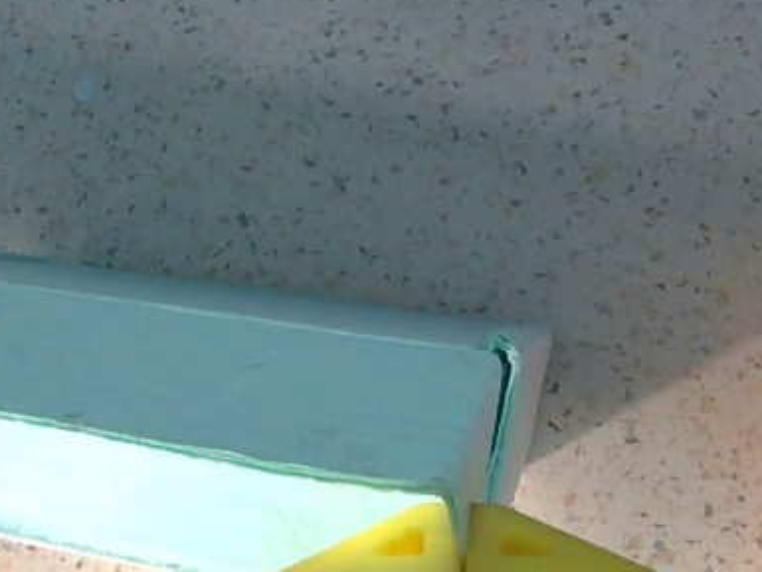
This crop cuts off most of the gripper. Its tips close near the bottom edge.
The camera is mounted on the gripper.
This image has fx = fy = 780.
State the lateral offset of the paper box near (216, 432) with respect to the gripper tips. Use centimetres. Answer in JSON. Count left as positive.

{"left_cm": 3.2}

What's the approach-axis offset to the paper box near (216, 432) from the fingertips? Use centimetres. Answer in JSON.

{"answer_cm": 1.2}

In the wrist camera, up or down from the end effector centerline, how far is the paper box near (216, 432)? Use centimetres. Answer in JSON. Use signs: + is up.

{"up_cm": 0.8}

